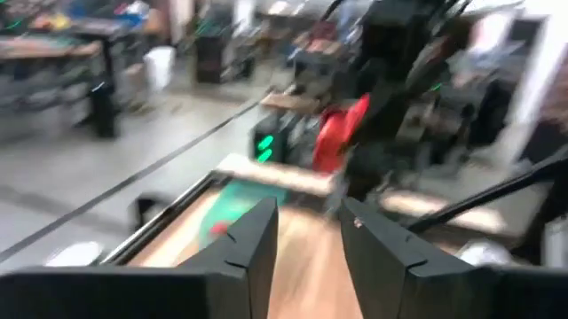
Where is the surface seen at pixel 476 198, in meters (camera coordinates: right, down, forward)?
(0.382, 0.074, 0.572)

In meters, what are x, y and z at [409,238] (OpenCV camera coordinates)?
(0.031, 0.020, 0.073)

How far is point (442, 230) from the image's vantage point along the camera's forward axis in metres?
0.64

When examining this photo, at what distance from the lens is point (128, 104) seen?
4034 millimetres

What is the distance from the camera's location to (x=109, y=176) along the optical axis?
241.7 centimetres

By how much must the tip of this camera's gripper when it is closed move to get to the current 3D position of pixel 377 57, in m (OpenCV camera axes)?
(0.077, -0.119, 0.164)

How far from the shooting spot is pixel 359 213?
90mm

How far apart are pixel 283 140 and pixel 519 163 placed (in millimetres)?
2853

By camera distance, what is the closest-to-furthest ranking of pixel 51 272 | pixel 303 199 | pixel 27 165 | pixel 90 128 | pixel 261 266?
pixel 51 272 → pixel 261 266 → pixel 303 199 → pixel 27 165 → pixel 90 128

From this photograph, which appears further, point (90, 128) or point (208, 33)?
point (208, 33)

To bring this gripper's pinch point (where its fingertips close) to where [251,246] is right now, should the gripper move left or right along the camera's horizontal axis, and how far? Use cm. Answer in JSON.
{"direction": "left", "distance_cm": 1.8}

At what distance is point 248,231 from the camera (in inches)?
2.97

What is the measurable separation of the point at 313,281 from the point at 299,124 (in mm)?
2507

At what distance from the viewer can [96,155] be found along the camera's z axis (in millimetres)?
2748

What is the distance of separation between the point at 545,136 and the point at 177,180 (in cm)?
363.2

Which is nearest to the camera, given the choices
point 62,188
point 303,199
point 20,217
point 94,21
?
point 303,199

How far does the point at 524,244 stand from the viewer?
0.58m

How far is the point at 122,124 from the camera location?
3.54m

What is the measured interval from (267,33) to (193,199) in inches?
203.88

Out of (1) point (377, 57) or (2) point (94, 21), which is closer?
(1) point (377, 57)

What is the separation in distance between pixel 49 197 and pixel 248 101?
11.263ft

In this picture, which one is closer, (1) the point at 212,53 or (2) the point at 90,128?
(2) the point at 90,128

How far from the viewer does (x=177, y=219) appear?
2.027 ft

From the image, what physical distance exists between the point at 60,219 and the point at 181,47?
14.254 ft

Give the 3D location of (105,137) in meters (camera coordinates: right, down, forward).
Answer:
(-1.978, -0.265, 3.123)

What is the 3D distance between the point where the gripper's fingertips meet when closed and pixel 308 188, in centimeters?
66.1

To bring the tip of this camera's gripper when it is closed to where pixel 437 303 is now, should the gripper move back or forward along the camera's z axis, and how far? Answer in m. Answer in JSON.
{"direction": "back", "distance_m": 0.059}
